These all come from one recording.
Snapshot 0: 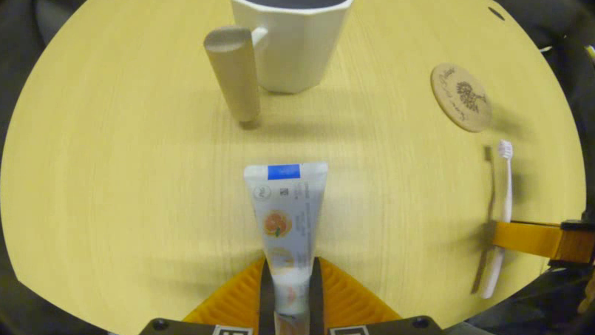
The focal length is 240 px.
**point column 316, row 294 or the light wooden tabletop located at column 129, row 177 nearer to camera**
point column 316, row 294

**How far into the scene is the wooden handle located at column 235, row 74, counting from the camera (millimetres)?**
around 108 mm

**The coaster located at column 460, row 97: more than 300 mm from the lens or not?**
no

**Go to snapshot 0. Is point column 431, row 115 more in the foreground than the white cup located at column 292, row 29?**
no

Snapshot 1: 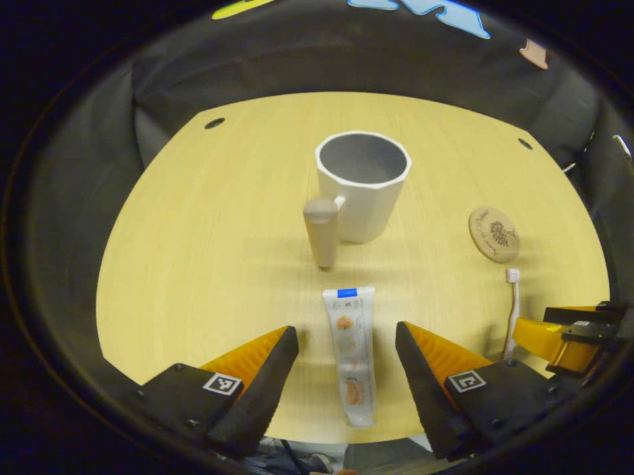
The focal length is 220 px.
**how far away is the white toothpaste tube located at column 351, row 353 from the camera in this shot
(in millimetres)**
around 165 mm

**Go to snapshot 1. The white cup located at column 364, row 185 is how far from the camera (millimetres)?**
around 138 mm

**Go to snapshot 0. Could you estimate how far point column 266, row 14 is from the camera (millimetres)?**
around 101 mm

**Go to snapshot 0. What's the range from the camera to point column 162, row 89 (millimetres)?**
around 193 mm

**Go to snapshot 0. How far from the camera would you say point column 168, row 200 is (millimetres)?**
around 176 mm

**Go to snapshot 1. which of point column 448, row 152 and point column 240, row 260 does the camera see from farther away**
point column 448, row 152

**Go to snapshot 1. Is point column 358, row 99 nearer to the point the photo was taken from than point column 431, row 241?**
no

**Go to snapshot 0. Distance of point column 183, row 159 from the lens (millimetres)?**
around 183 mm

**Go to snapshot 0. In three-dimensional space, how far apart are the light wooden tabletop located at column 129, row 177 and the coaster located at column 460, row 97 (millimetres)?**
around 359 mm

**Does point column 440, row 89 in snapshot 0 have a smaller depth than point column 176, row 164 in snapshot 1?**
yes

